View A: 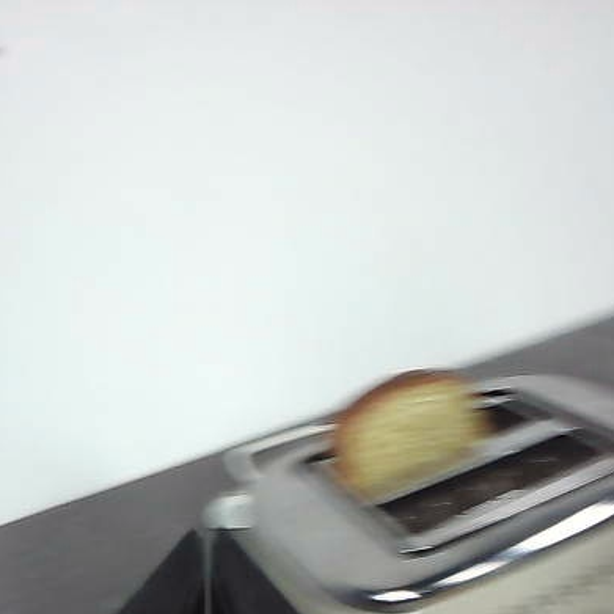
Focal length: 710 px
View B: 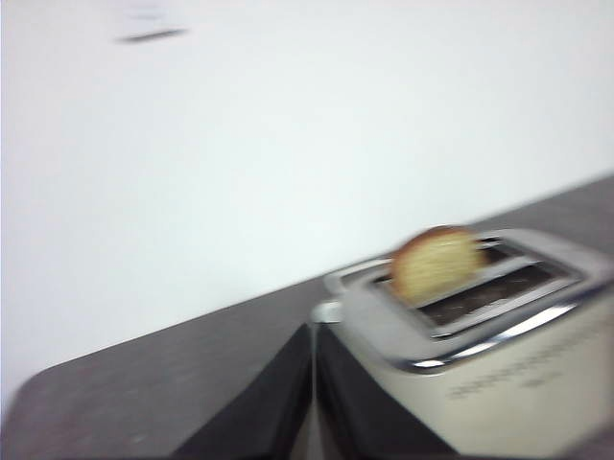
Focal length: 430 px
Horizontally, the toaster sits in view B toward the right.
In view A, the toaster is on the right.
